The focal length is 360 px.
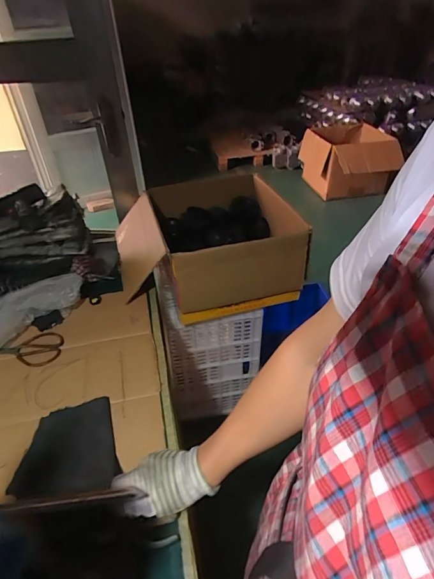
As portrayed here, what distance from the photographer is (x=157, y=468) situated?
468mm

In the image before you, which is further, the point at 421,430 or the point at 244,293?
the point at 244,293

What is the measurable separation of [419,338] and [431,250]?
49mm

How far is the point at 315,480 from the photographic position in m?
0.205

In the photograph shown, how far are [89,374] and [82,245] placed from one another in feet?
1.487

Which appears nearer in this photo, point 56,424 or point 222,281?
point 56,424

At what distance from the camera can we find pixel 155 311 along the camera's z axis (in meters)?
0.979

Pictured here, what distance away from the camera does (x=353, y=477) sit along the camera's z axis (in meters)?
0.193

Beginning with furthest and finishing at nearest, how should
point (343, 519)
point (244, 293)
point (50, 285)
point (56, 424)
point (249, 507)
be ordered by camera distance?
point (244, 293)
point (50, 285)
point (249, 507)
point (56, 424)
point (343, 519)

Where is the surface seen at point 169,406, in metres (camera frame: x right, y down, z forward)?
(-0.098, 0.241, 0.741)

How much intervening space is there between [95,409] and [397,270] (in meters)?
0.660

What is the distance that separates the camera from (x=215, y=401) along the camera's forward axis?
138.9 cm

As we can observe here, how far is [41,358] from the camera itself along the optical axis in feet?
2.793

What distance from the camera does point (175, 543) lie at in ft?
1.797

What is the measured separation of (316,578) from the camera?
7.63 inches

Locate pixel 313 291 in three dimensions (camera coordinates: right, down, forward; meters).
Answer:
(0.444, 0.010, 1.657)

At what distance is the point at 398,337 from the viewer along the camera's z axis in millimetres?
178

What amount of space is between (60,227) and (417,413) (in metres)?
1.094

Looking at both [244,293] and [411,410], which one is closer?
[411,410]

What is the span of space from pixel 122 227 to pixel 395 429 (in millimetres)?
1198

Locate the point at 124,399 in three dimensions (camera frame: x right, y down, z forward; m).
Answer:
(-0.193, 0.227, 0.749)

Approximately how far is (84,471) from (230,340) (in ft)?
2.274

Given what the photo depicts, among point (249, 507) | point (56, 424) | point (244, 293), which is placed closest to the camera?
point (56, 424)
